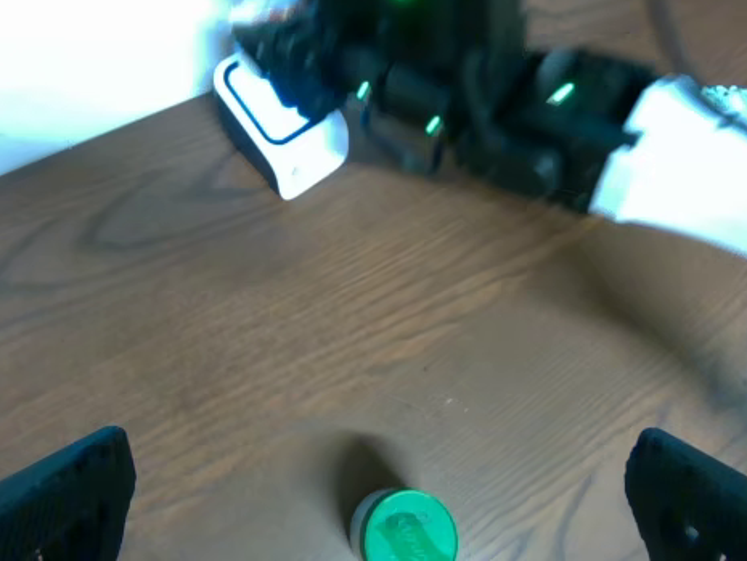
left or right of the jaws: the green-lidded jar
Format: JSON

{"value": "right"}

To point directly at the green-lidded jar, which way does the arm need to shift in the wrist camera view, upward or downward? Format: JSON

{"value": "down"}

What is the forward (approach-axis) distance from the jaw tips to the green-lidded jar? (Unit: cm) Roughly is fine. Format: JSON

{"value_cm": 17}

